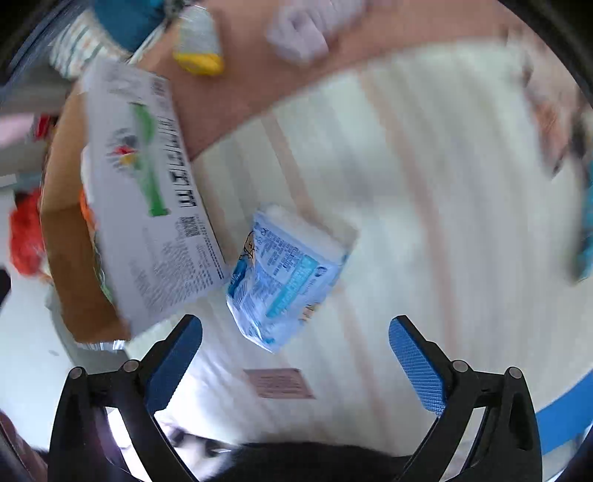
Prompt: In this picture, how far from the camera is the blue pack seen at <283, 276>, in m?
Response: approx. 0.151 m

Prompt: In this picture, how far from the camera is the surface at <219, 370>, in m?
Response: approx. 0.278 m

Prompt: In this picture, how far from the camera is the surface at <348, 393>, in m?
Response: approx. 0.213 m

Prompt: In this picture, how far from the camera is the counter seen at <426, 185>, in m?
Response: approx. 0.141 m

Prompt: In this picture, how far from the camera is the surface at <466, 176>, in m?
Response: approx. 0.127 m

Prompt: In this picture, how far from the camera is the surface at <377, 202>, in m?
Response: approx. 0.158 m

